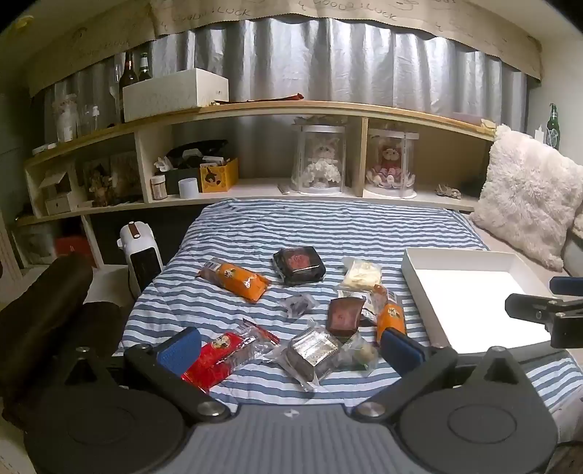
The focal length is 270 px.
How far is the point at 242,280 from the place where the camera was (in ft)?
1.422

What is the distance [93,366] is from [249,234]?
21.31 inches

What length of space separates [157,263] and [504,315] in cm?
83.4

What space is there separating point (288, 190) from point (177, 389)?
0.819 metres

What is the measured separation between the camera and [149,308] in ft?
1.278

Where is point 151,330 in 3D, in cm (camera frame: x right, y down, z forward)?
(-20.7, 9.7, 36.0)

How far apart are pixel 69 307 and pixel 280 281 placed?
47.9 cm

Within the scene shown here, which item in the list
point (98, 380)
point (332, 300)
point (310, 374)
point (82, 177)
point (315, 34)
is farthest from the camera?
point (82, 177)

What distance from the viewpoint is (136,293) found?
72.0 centimetres

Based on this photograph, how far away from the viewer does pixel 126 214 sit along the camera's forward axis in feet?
2.844

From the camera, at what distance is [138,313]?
38.2 cm

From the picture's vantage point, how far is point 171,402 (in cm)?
6.3

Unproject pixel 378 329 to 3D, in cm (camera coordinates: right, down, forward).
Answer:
(12.8, 9.2, 37.6)

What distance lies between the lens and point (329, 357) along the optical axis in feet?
1.053

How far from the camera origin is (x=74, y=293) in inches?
18.55

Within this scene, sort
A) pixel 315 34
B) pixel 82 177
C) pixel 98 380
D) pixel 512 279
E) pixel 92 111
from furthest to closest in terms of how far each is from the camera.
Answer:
1. pixel 82 177
2. pixel 315 34
3. pixel 92 111
4. pixel 512 279
5. pixel 98 380

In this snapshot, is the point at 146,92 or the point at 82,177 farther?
the point at 82,177

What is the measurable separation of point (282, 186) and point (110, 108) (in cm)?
75.9

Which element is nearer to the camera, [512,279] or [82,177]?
[512,279]

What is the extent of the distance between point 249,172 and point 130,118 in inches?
20.51

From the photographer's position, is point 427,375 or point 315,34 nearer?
point 427,375

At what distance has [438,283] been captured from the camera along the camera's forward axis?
491mm

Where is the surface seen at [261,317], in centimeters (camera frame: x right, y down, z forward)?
(-4.5, 7.7, 40.5)
